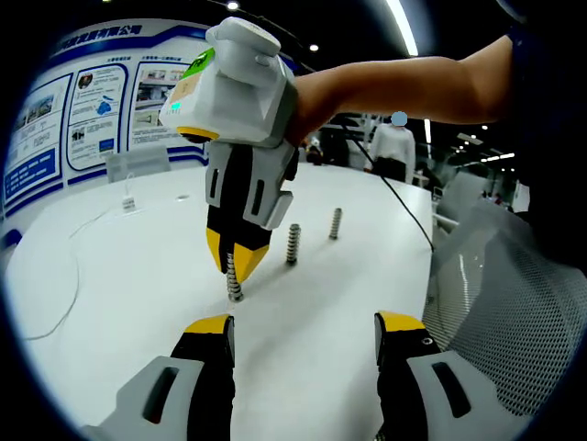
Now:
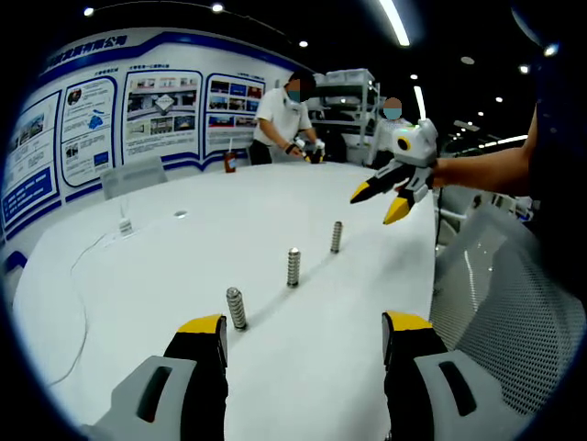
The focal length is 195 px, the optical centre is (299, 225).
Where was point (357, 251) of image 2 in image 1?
[355, 240]
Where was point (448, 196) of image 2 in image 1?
[445, 204]
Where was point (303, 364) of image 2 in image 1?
[298, 336]
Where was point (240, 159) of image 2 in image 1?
hidden
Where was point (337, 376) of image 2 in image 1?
[333, 350]
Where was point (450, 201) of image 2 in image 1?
[447, 209]
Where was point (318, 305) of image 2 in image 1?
[316, 282]
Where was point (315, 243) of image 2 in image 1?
[314, 229]
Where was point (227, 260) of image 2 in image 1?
hidden
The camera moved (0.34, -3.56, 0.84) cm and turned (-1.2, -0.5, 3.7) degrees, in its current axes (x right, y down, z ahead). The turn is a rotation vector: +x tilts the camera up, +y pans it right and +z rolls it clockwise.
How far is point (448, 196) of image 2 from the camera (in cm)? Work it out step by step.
Same point in image 1: (445, 204)
Lens distortion: too large to triangulate
Estimated depth ≈ 109.4 cm
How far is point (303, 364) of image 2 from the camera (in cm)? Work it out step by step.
Same point in image 1: (298, 336)
Lens distortion: too large to triangulate
Estimated depth ≈ 15.6 cm
